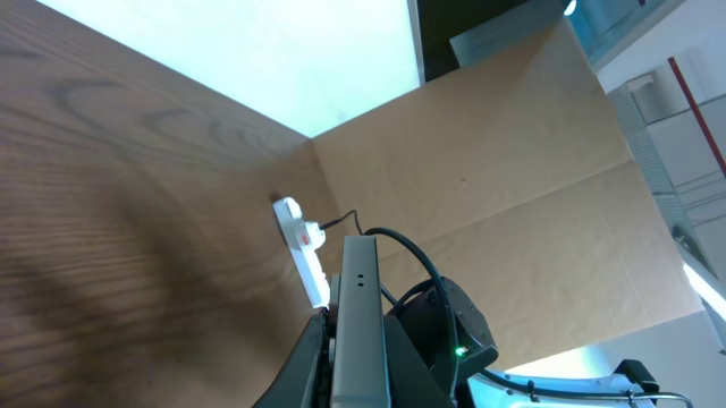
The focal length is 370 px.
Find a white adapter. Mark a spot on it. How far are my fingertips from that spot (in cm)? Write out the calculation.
Where the fingertips would meet: pixel (362, 334), depth ≈ 9.5 cm
White adapter: pixel (303, 234), depth ≈ 64.8 cm
Ahead = object depth − fingertip depth = 64.8 − 9.5 = 55.3 cm
Right of the fingertips ≈ -10.9 cm
Down from the fingertips ≈ 1.8 cm
Total distance = √(ahead² + right² + down²) = √(55.3² + (-10.9)² + 1.8²) = 56.4 cm
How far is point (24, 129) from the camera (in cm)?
28.4
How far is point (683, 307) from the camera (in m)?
0.898
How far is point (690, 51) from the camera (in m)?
2.560
